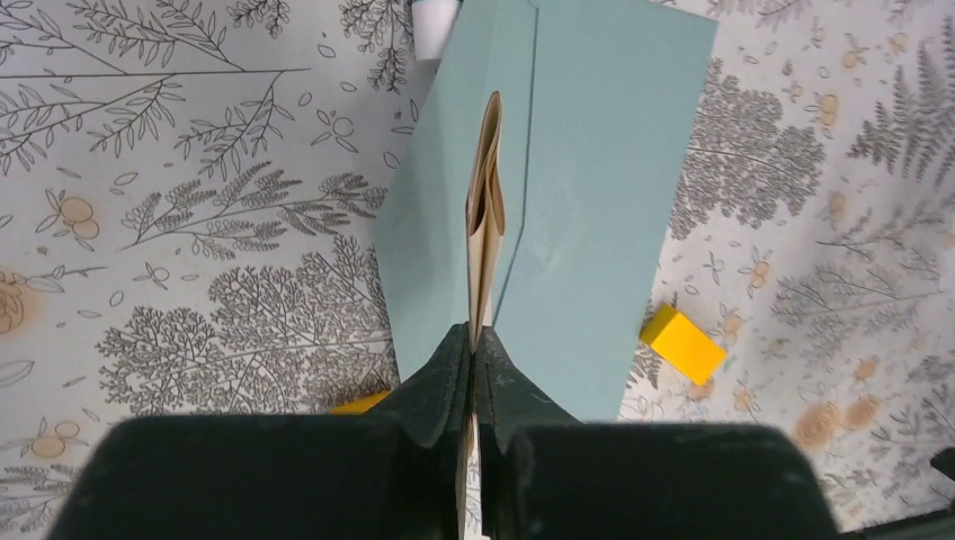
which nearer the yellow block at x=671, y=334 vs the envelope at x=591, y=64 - The envelope.
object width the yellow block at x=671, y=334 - 2.4cm.
